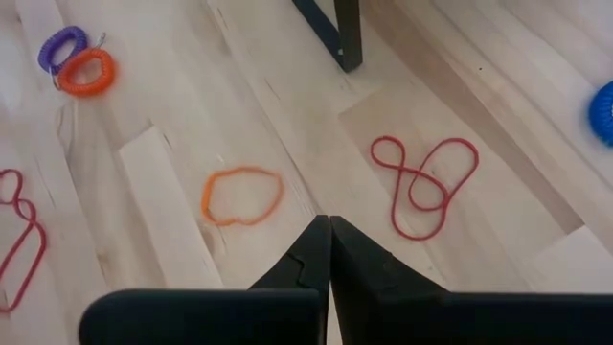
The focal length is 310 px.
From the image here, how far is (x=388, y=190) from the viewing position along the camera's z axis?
0.724 feet

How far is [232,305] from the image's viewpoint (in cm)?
3.4

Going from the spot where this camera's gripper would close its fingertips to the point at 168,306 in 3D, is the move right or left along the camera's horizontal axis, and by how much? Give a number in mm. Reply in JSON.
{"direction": "left", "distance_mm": 26}

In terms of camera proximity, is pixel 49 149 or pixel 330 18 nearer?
pixel 330 18

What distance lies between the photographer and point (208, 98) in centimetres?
26.9

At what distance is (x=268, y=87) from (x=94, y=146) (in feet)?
0.562

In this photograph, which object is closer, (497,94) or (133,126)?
(497,94)

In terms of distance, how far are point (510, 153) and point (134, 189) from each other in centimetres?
29.2

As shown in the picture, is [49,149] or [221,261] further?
[49,149]

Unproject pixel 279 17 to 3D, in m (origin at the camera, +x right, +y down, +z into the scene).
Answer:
(-0.022, -0.139, 0.273)

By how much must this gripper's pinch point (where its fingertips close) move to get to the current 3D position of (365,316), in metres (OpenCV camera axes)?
(0.002, 0.011, -0.046)

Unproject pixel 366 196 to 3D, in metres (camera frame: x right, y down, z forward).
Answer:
(0.045, 0.016, 0.223)

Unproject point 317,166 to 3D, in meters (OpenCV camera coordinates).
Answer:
(0.010, -0.006, 0.235)

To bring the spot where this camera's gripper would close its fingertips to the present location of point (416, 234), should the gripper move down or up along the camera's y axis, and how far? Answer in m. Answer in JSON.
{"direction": "down", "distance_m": 0.022}

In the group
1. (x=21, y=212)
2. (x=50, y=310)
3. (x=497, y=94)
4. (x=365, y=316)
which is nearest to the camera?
(x=365, y=316)

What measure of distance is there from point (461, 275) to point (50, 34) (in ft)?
1.470

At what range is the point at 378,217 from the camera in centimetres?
21.8

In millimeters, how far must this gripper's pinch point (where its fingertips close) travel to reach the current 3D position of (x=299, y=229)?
122

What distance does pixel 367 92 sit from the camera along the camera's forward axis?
0.240 meters

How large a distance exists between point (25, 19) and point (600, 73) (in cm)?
53.5

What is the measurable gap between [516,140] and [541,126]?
1.9 centimetres

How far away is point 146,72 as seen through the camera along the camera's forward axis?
28.9 cm

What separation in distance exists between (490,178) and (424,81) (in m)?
0.085

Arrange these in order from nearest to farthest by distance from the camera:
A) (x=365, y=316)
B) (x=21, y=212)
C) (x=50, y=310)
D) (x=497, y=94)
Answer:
(x=365, y=316), (x=497, y=94), (x=50, y=310), (x=21, y=212)

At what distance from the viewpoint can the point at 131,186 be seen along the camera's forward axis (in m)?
0.265

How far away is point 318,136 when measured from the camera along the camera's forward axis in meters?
0.241

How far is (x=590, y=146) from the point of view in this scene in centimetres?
20.1
